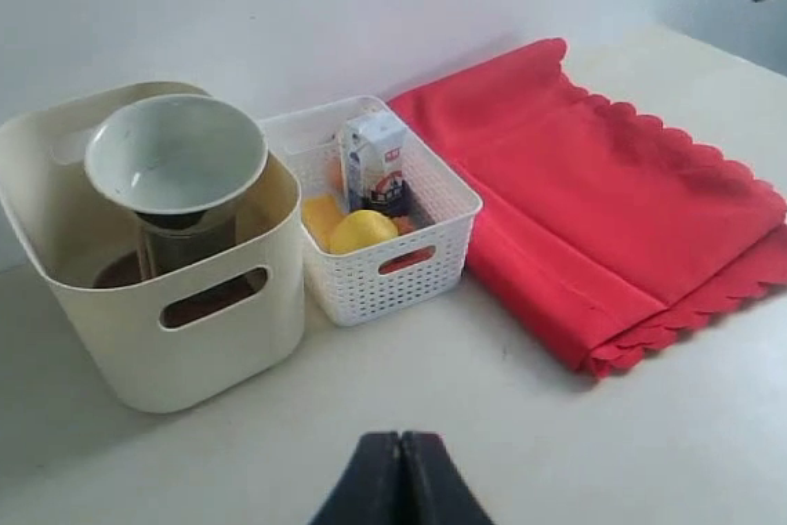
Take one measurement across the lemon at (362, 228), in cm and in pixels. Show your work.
Actual size ≈ 5.4 cm
Edges: (330, 239), (390, 220)
Size in pixels = √((390 - 330)² + (239 - 220)²) = 63 px
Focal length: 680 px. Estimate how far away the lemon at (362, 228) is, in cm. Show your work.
Distance = focal length × actual size / size in pixels = 680 × 5.4 / 63 = 58.3 cm
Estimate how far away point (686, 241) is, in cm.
64.2
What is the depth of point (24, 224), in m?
0.529
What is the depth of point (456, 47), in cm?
80.5
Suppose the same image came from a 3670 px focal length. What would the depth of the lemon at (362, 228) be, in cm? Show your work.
Distance = focal length × actual size / size in pixels = 3670 × 5.4 / 63 = 314.6 cm
